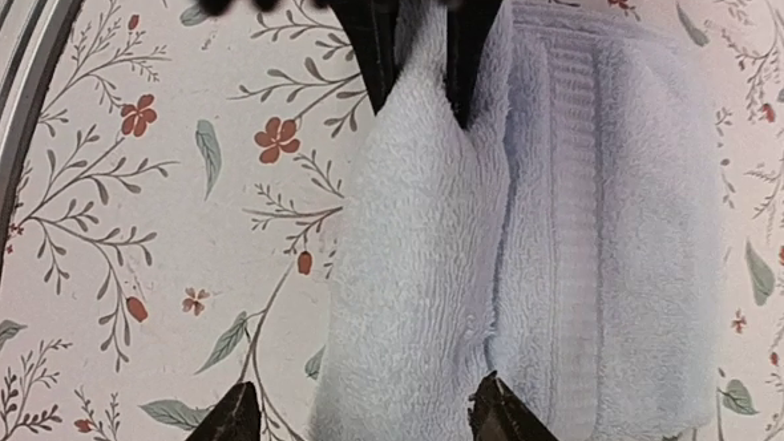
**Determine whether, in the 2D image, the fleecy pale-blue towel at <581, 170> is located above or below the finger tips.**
above

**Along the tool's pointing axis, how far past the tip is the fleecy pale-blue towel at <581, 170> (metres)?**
0.084

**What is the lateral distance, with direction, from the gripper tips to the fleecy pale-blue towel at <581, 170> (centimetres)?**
right by 8.5

